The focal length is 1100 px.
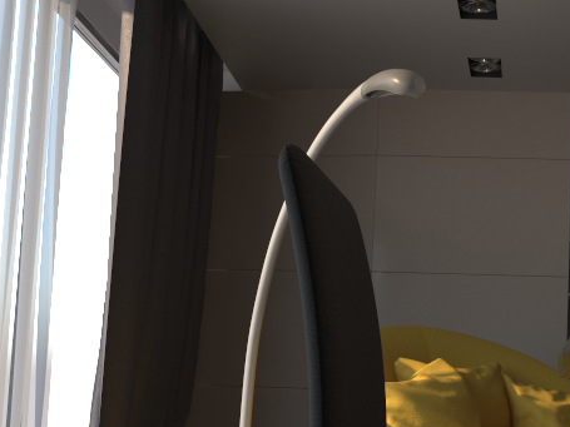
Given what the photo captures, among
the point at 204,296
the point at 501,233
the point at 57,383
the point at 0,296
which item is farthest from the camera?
the point at 204,296

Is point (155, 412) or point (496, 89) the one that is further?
point (496, 89)

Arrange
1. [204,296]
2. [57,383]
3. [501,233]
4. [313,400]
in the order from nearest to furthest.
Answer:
[313,400] < [57,383] < [501,233] < [204,296]

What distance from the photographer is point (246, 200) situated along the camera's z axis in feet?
22.5

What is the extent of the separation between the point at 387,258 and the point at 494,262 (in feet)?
2.06

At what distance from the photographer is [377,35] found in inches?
225

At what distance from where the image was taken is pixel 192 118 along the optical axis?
20.3 feet

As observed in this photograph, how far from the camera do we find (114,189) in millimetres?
4926

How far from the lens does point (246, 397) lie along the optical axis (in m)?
4.66

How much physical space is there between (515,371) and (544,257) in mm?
1354

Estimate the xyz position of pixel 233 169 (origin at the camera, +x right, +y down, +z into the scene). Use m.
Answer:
(-0.30, -0.26, 6.93)

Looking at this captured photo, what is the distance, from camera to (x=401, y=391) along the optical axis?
430 centimetres

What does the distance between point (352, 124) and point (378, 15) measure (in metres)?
1.34

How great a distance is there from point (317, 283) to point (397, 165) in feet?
17.6

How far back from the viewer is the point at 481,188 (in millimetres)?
6432

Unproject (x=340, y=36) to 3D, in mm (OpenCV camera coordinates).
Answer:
(292, -907, 5793)

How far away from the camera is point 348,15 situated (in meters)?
5.46

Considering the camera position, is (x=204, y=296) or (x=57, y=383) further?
(x=204, y=296)

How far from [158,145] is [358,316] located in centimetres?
433

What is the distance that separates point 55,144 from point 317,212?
414 centimetres

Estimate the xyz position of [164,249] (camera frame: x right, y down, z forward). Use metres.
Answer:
(-0.59, 0.19, 5.76)

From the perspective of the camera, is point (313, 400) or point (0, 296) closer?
point (313, 400)

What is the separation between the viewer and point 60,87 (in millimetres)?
5299
